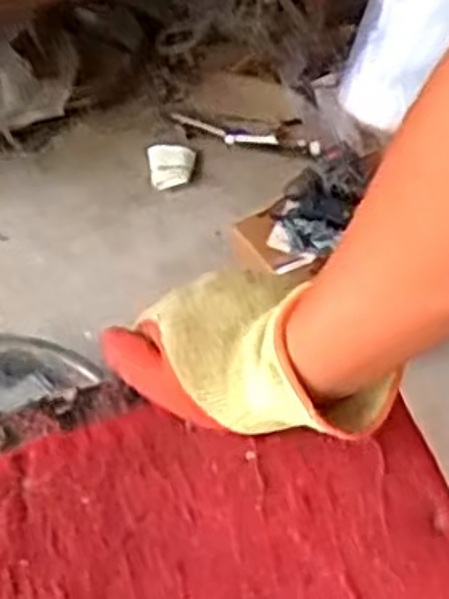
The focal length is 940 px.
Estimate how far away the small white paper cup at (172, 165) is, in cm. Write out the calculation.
Edges: (148, 167), (197, 167)
Physical size ≈ 10.0 cm
Size in the image = 197 - 148 = 49 px
Distance from the camera = focal length * physical size / size in the image = 940 * 10.0 / 49 = 191.8 cm
